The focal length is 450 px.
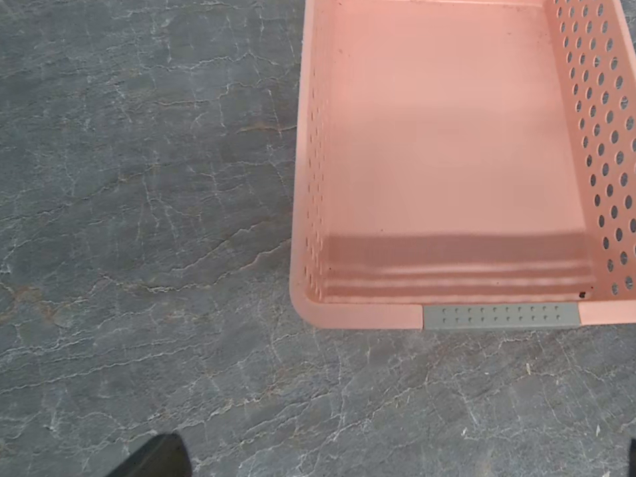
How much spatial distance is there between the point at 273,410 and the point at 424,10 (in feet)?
1.055

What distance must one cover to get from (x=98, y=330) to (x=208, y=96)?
6.86 inches

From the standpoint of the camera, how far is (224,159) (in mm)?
350

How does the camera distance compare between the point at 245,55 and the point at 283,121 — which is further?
the point at 245,55

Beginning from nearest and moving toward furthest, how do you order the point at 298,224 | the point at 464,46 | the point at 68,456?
1. the point at 298,224
2. the point at 68,456
3. the point at 464,46

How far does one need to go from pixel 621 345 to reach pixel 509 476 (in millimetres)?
111

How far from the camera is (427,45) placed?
1.186ft

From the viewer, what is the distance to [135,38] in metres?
0.394

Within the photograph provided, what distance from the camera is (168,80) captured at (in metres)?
0.378

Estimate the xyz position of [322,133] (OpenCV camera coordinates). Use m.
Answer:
(0.005, -0.068, 0.307)

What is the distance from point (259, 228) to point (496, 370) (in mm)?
186

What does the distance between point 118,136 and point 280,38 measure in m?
0.145

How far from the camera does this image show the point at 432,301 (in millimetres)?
297

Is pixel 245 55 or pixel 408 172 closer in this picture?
pixel 408 172

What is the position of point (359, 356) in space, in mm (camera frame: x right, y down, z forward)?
(30, 71, 295)

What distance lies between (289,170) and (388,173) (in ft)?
0.243

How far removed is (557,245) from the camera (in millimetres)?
298

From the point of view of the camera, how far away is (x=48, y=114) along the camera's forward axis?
37.7cm

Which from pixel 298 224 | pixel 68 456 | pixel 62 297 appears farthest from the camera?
pixel 62 297

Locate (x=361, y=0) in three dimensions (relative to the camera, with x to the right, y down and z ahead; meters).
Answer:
(0.040, -0.196, 0.382)

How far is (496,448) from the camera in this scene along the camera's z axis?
26.7 centimetres

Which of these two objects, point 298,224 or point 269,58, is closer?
point 298,224

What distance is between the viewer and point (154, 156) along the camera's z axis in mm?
357
